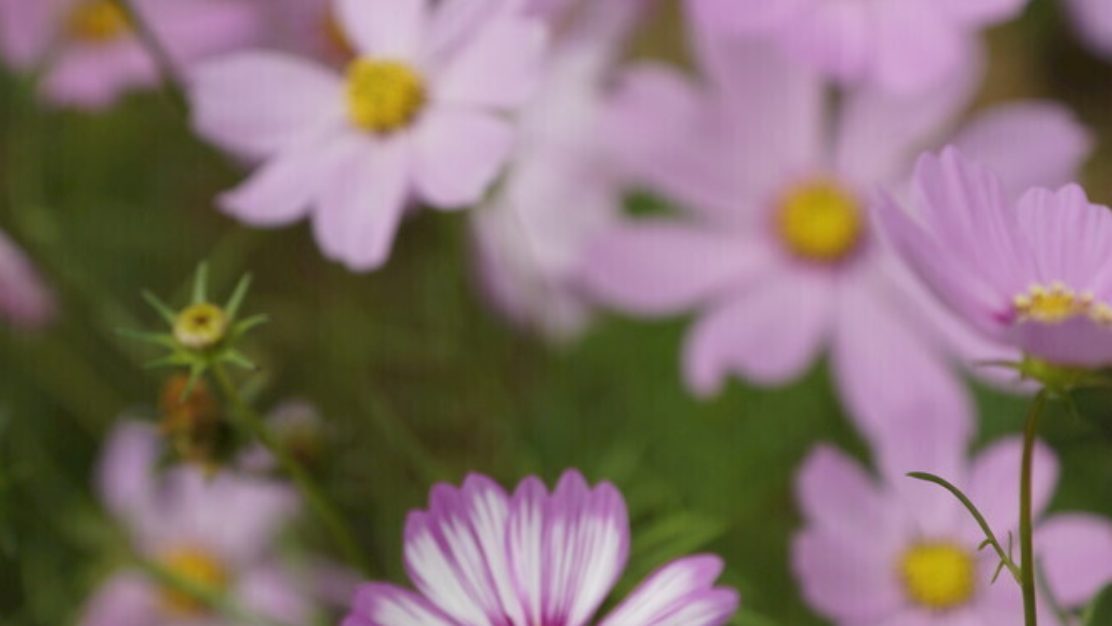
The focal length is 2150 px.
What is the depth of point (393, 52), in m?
0.383
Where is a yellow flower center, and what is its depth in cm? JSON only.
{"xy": [1064, 307], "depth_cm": 31.0}
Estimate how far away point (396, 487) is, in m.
0.477
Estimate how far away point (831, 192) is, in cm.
45.4
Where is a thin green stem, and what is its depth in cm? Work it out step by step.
Position in the image: (292, 470)
Opposite edges: (212, 365), (369, 571)
Apparent size = √((369 − 212)² + (571 − 365)²) = 259 px
Physical size ≈ 3.9 cm
Distance = focal length × physical size ÷ apparent size = 2150 × 3.9 ÷ 259 = 32.4 cm
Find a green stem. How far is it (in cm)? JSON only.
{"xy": [1034, 618], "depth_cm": 28.9}
